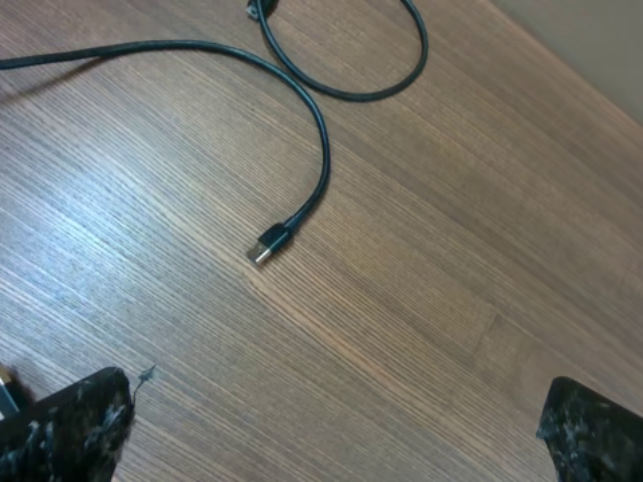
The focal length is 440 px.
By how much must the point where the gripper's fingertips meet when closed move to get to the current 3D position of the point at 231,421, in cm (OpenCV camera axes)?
(-5.7, 7.2, 16.2)

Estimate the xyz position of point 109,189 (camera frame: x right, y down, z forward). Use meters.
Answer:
(-0.135, -0.033, 0.283)

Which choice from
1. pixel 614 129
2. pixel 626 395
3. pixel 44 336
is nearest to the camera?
pixel 44 336

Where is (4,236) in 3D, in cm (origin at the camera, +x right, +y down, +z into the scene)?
(-18.4, -0.3, 26.0)

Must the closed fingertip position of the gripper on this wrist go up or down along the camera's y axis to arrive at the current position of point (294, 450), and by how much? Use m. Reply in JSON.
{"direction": "down", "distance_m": 0.091}

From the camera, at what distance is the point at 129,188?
0.940ft

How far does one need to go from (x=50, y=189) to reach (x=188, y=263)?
95 mm

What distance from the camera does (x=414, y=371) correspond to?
29.3 centimetres

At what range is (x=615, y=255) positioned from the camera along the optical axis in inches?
14.50

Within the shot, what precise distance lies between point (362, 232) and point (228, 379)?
13.5 cm

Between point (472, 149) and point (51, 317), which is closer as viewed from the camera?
point (51, 317)

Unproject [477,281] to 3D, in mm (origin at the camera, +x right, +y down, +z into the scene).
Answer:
(120, 31, 327)

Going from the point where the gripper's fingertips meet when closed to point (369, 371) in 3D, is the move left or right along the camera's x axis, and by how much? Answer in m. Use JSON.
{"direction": "right", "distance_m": 0.028}

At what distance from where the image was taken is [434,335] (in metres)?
0.305

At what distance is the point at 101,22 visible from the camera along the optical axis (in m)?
0.319

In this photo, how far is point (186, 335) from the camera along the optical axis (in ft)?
0.875

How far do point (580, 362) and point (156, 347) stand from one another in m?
0.308

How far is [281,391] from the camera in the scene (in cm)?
26.9

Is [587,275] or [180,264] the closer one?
[180,264]

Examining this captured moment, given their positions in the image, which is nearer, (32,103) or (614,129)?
(32,103)

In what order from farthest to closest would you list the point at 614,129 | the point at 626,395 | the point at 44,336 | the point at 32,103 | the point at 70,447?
1. the point at 614,129
2. the point at 626,395
3. the point at 32,103
4. the point at 44,336
5. the point at 70,447

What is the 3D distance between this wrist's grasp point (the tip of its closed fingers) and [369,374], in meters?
0.200

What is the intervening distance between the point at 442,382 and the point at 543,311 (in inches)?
4.22

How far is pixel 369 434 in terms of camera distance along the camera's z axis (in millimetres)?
273

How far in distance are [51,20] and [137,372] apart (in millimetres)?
250

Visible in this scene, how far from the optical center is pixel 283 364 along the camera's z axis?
27.4 cm

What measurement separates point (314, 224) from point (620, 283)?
273mm
